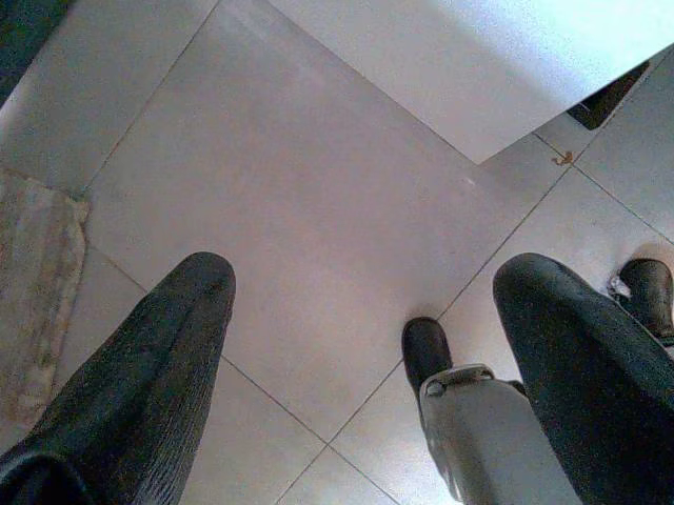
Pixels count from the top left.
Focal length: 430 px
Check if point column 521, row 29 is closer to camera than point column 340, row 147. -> yes
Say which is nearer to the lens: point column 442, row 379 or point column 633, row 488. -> point column 633, row 488
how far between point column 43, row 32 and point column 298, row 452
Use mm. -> ~742 mm
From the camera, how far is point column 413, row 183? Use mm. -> ~617 mm
